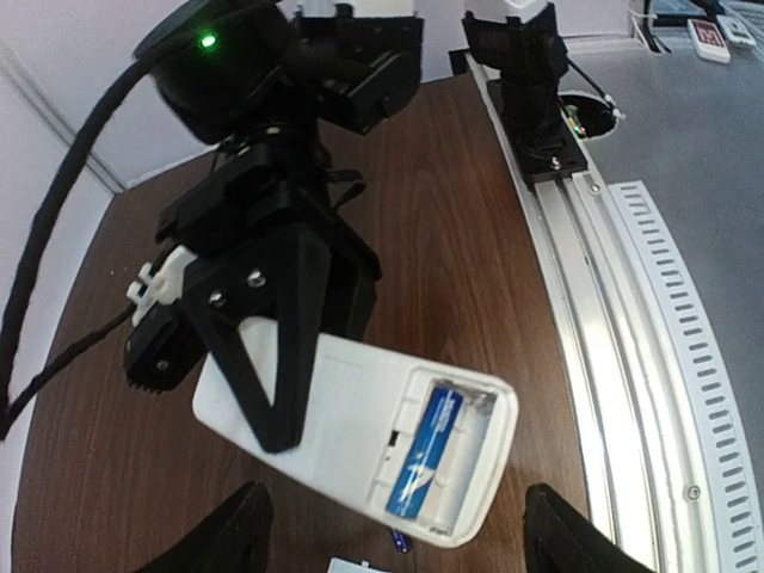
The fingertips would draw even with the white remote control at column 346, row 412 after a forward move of 0.039 metres.
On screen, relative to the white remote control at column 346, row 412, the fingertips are lower.
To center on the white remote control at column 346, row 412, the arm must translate left.
